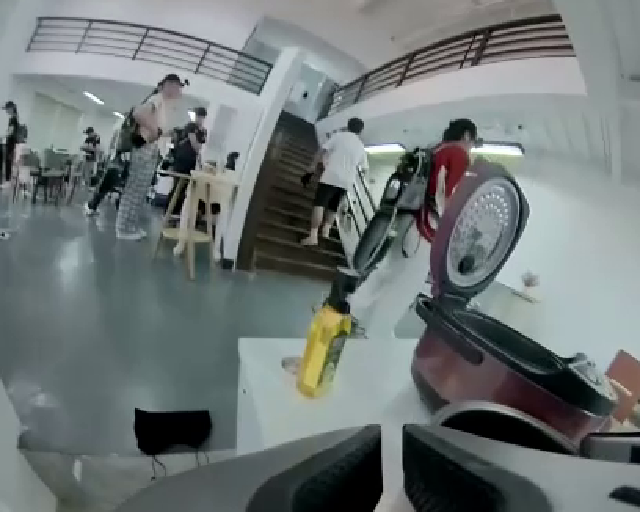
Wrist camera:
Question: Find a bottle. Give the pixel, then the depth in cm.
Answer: [323, 351], 32 cm

